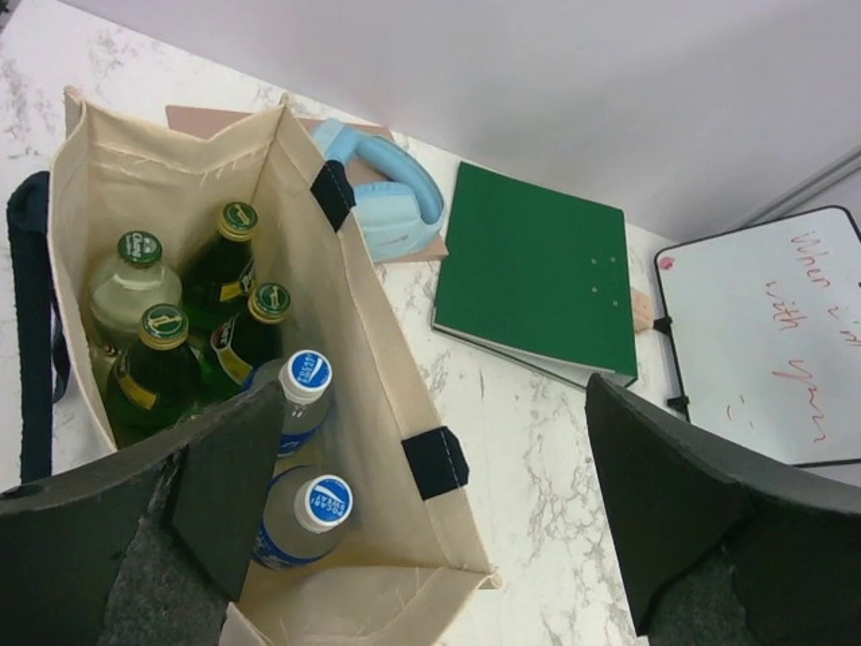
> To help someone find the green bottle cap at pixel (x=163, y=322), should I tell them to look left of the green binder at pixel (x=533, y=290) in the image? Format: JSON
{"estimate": "yes"}
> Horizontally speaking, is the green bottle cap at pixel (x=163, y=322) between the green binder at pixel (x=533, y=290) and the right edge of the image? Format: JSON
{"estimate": "no"}
